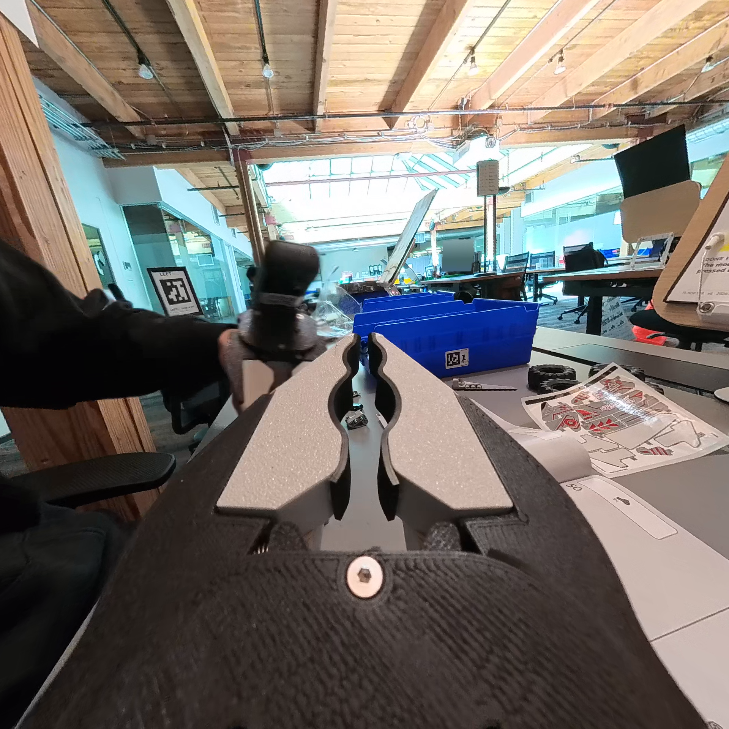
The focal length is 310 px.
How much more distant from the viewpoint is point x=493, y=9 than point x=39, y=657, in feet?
9.4 feet

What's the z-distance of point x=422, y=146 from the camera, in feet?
15.9 feet

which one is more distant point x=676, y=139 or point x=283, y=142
point x=283, y=142

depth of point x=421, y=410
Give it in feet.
0.3 feet

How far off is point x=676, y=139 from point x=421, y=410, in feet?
6.7 feet

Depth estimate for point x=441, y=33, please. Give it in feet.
10.2 feet

